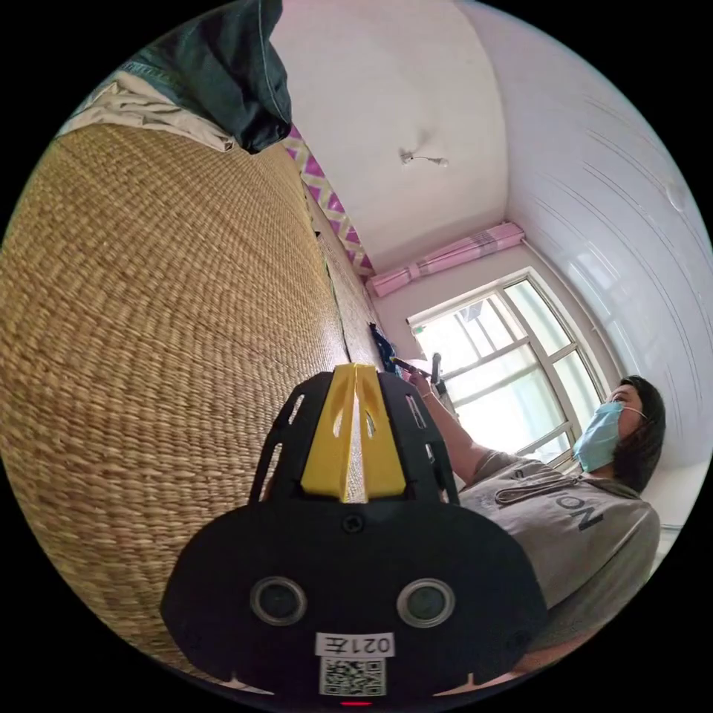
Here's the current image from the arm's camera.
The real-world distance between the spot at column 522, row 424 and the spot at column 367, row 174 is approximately 293.7 cm.
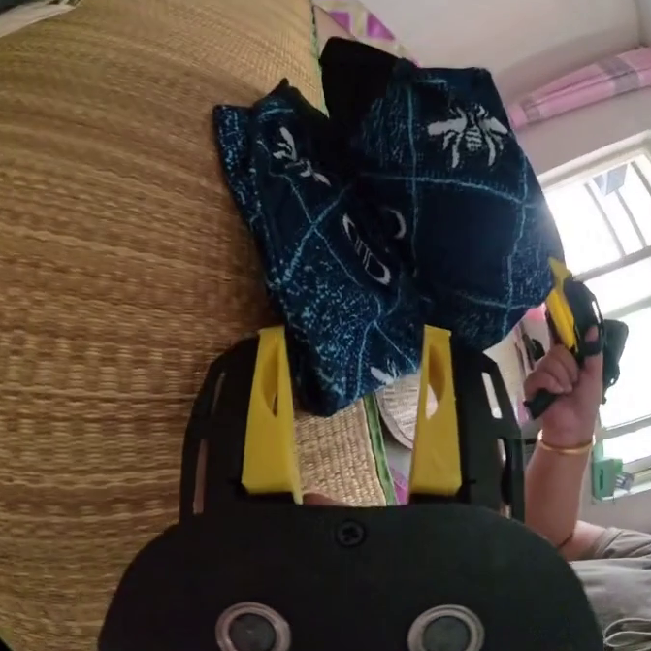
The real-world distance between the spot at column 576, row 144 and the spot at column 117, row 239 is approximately 252.4 cm.
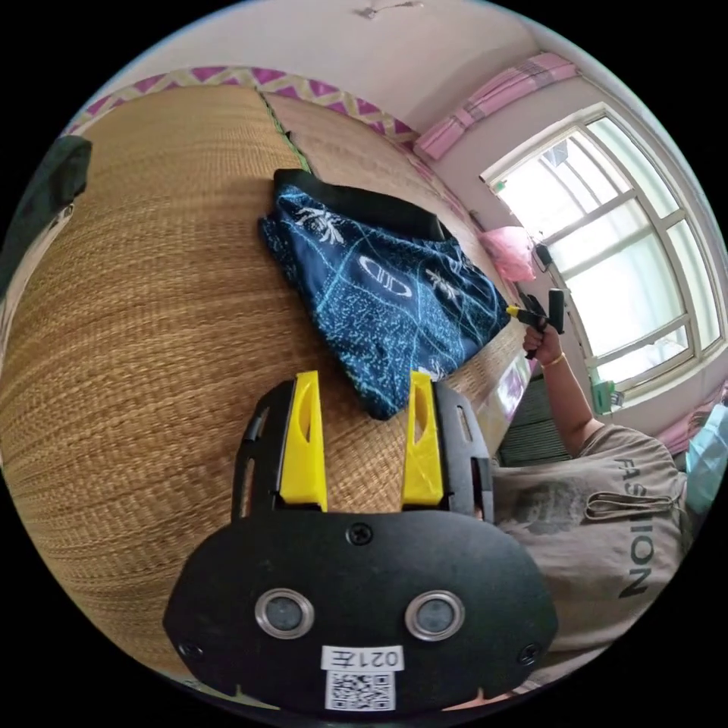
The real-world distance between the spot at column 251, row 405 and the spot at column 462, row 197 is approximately 223.4 cm.
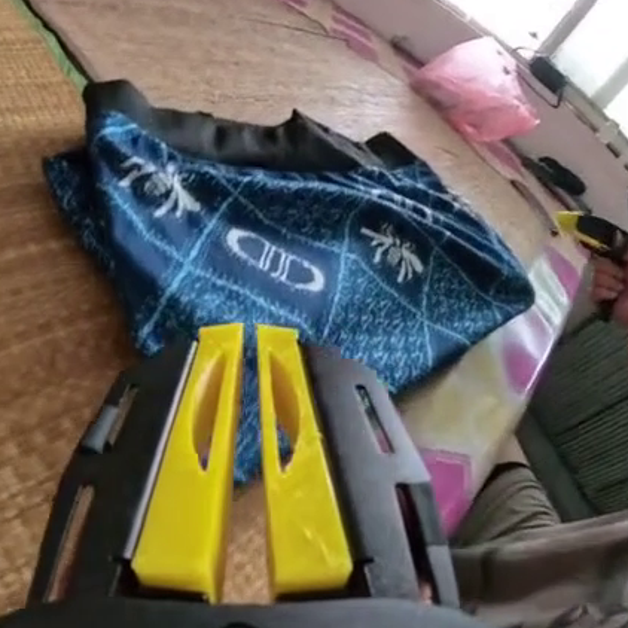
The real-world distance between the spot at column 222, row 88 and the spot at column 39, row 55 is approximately 27.5 cm.
